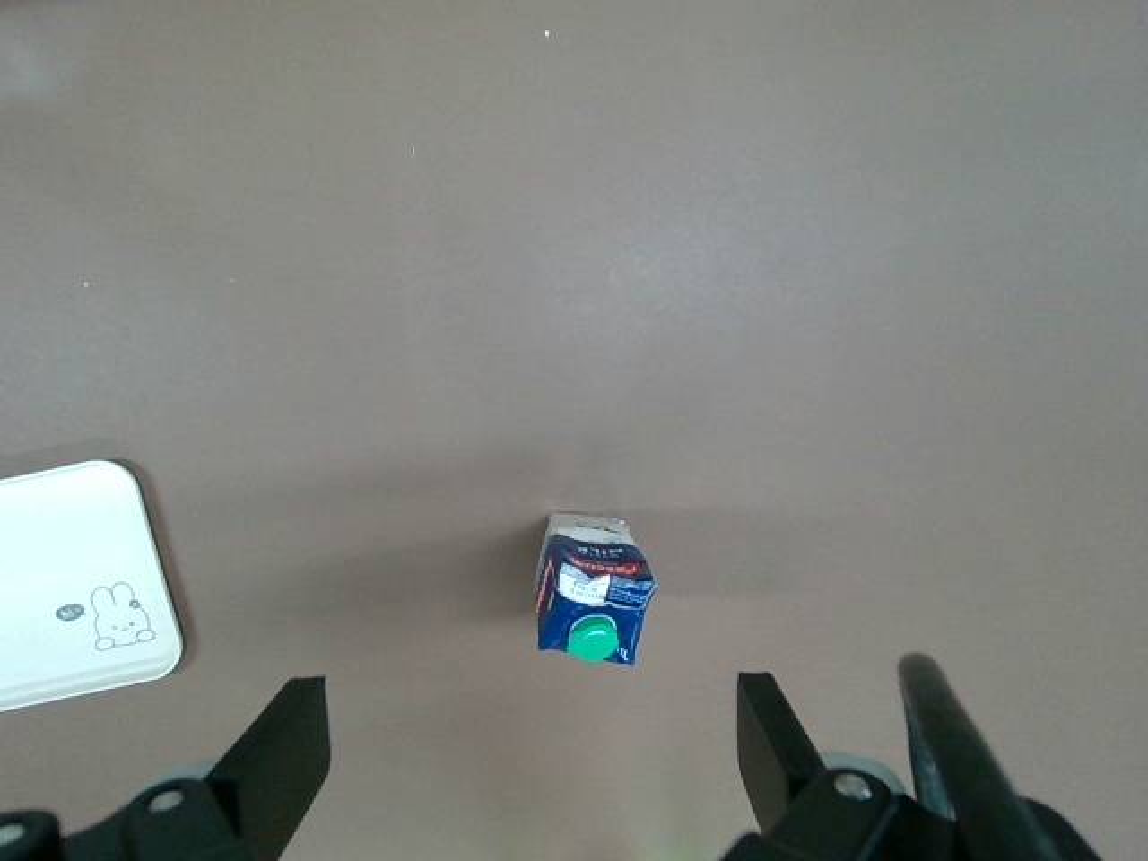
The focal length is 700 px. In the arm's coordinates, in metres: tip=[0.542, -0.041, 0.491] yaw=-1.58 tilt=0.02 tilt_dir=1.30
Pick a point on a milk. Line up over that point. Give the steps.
Milk: pixel (594, 592)
Spot straight below the gripper: (572, 438)
Offset right in the picture ≈ 0.018 m
Offset up in the picture ≈ -0.080 m
Picture right, in the arm's axes = (cos(yaw), sin(yaw)) = (cos(-1.58), sin(-1.58)) = (-0.009, -1.000)
Picture up, in the arm's axes = (-sin(yaw), cos(yaw)) = (1.000, -0.009)
Move = offset right · picture right + offset up · picture up = 0.018 · (-0.009, -1.000) + (-0.080) · (1.000, -0.009) = (-0.080, -0.017) m
Target = tip + move = (0.542, -0.041) + (-0.080, -0.017) = (0.462, -0.058) m
Length of the move = √((-0.080)² + (-0.017)²) = 0.082 m
Already lined up (within 0.02 m)? 0.082 ≥ 0.02, so no
